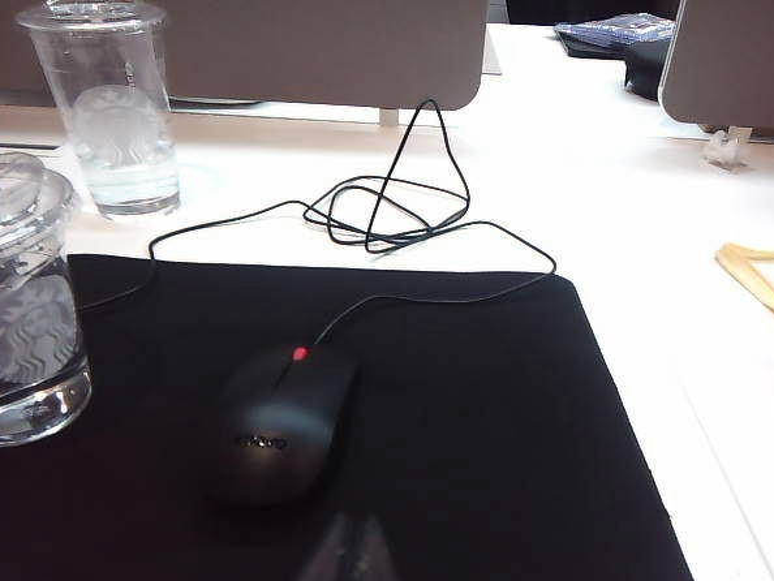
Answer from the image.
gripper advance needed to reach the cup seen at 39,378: 14.3cm
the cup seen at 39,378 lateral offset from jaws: left 16.0cm
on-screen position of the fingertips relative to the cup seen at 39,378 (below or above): below
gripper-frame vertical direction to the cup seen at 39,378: down
